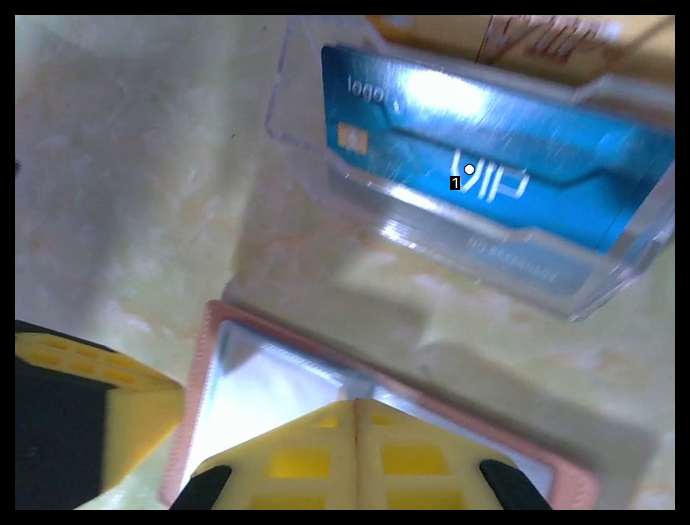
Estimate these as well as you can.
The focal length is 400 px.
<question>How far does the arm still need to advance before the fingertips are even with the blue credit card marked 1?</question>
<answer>0.041 m.</answer>
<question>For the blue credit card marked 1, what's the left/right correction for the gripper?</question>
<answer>0.031 m right.</answer>
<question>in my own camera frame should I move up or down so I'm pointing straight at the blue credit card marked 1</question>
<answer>Up.</answer>
